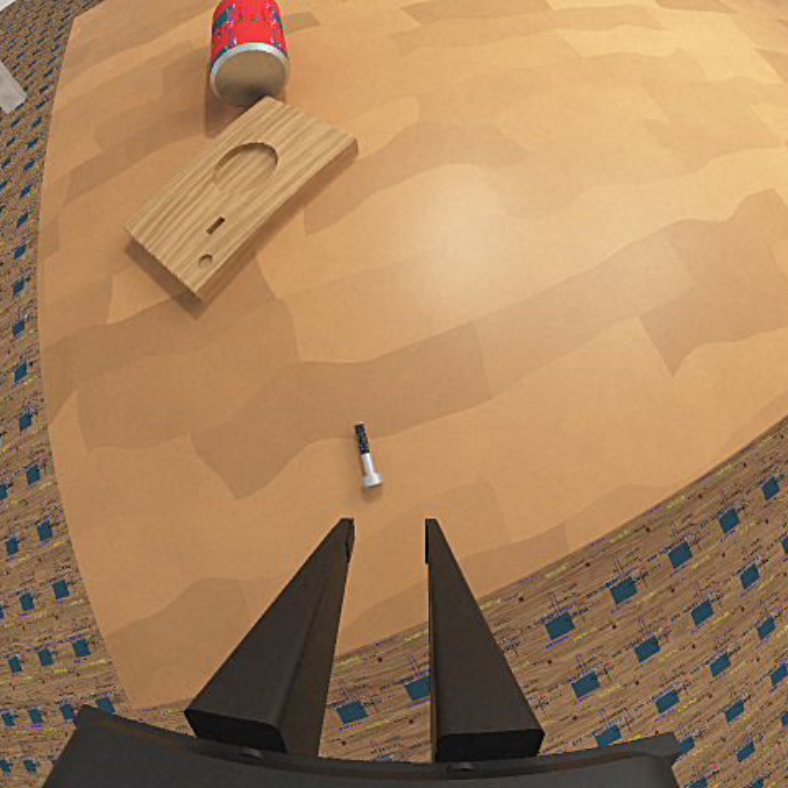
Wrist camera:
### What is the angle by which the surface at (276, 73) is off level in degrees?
Approx. 89°.

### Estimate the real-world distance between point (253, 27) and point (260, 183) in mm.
Approx. 147 millimeters.

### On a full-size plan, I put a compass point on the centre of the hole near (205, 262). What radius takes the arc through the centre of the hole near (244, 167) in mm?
Approx. 81 millimeters.

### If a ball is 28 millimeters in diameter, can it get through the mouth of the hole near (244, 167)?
Yep.

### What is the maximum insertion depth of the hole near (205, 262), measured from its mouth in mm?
Approx. 3 millimeters.

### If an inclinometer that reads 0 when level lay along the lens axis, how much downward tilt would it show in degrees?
Approx. 75°.

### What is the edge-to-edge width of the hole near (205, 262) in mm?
Approx. 11 millimeters.

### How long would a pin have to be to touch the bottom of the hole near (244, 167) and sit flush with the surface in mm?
Approx. 7 millimeters.

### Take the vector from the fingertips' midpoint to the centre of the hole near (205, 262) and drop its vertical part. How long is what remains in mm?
Approx. 203 millimeters.

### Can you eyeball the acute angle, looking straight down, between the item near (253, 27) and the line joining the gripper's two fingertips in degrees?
Approx. 74°.

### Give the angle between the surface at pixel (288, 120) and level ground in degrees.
Approx. 0°.

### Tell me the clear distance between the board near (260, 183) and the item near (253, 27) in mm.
Approx. 9 millimeters.

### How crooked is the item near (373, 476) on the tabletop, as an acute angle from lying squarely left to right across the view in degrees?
Approx. 76°.

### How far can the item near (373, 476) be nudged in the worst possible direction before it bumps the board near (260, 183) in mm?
Approx. 132 millimeters.

